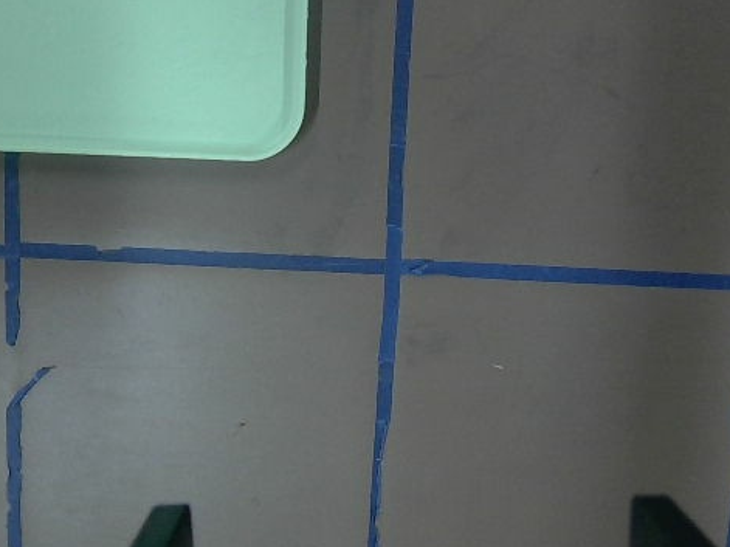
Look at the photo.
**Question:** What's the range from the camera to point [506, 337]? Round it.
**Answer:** 46cm.

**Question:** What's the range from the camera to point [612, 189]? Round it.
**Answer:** 45cm.

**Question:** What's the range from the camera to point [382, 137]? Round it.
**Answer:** 44cm.

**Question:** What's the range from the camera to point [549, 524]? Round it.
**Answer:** 48cm.

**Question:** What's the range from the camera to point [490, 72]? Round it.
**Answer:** 44cm.

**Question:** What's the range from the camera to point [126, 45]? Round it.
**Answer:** 43cm.

